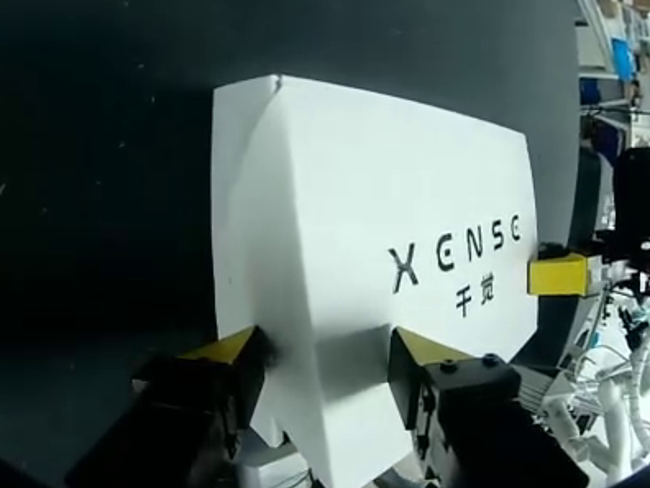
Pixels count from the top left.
1. Estimate how far from the lens the surface at <555, 104> is. (in millimeters)
376 mm
2. The surface at <430, 124> vs the surface at <604, 53>: is the first one farther from the camera?
No
3. In this picture, how far from the camera is the surface at <373, 306>, in millimeters?
114 mm
4. What distance is the surface at <603, 189> from the camera at, in millimeters?
854 mm
5. Find the depth of the surface at <84, 124>. (in millimeters)
94 mm
6. i need the depth for the surface at <100, 114>
(in millimeters)
97 mm
7. What is the true 3D distance from the surface at <100, 114> to the surface at <430, 124>, in millimeters?
130 mm
8. Any idea how far the surface at <84, 124> is from the surface at <604, 53>, in millimeters?
1971 mm
